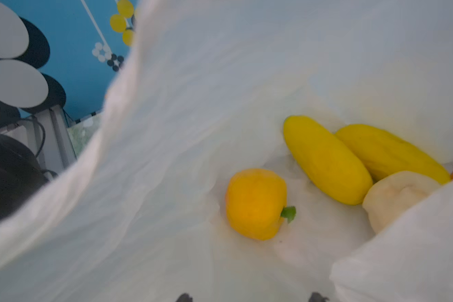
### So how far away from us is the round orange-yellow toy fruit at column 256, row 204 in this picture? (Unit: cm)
~20.8 cm

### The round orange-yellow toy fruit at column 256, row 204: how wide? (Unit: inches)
~2.2 in

